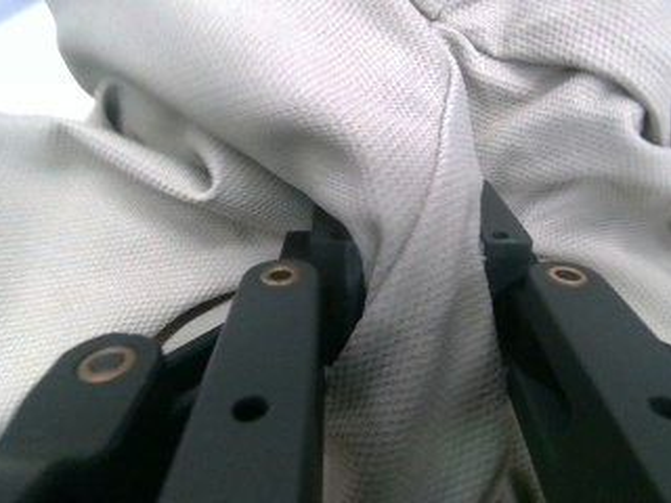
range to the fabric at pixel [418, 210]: 8.3 cm.
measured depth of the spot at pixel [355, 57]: 9.0 cm.
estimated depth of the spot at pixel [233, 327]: 6.8 cm.
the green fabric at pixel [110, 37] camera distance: Not in the image.
